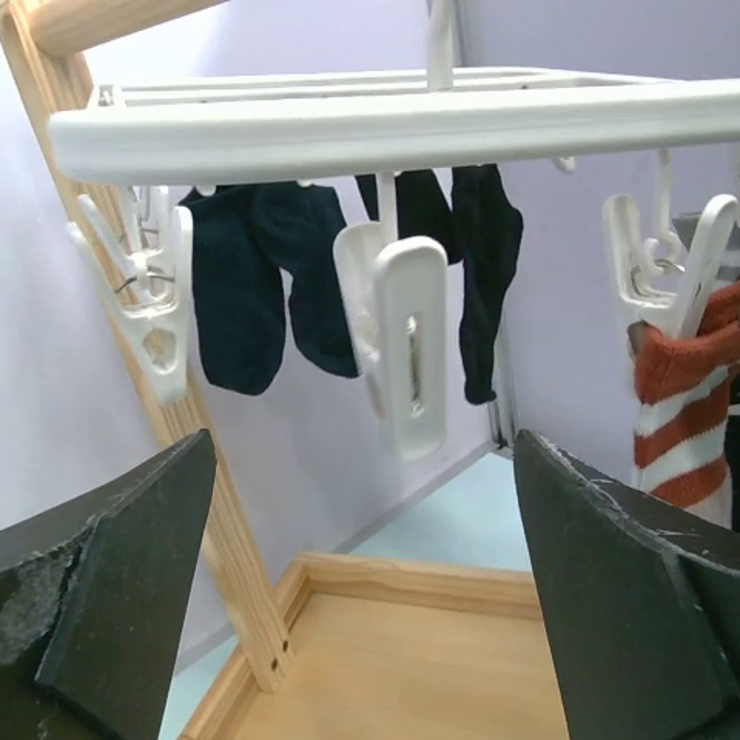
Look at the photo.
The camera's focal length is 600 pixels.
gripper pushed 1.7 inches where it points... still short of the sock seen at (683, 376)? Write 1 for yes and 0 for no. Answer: 0
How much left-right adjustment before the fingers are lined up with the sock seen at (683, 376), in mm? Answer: right by 88 millimeters
